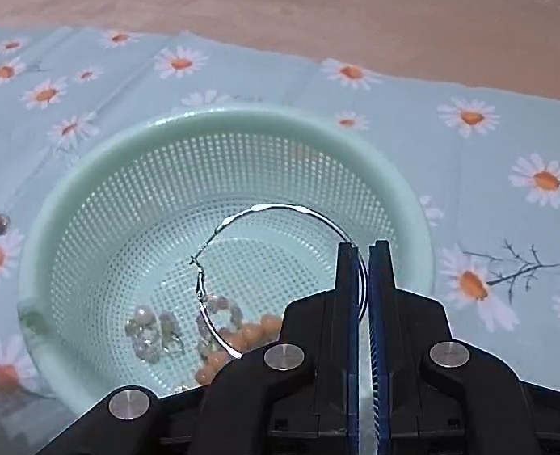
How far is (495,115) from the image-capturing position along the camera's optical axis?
0.420 m

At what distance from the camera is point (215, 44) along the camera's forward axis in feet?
1.747

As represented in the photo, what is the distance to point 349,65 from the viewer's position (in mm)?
496

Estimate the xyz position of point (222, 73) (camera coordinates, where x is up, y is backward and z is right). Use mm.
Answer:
(154, -487, -61)

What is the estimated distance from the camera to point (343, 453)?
0.073 metres

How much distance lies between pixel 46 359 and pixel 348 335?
0.167 metres

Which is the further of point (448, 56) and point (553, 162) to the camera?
point (448, 56)

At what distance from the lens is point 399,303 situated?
0.103 meters

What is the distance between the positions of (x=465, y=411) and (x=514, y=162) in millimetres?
355

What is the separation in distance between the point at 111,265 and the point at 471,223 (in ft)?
0.806

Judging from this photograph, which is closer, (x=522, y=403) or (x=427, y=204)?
(x=522, y=403)

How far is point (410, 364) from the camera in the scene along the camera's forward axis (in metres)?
0.085

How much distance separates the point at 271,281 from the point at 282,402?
0.233 meters

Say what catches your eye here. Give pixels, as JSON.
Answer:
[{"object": "mint green mesh basket", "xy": [63, 211]}, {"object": "orange bead bracelet", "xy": [237, 344]}, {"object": "thin silver hoop earring", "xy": [225, 243]}]

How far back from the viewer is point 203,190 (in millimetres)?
333

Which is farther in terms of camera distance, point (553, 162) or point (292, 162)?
point (553, 162)

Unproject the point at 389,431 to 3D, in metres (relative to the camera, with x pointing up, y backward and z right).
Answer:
(-0.033, -0.073, 0.016)

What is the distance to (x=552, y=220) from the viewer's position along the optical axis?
1.087 ft
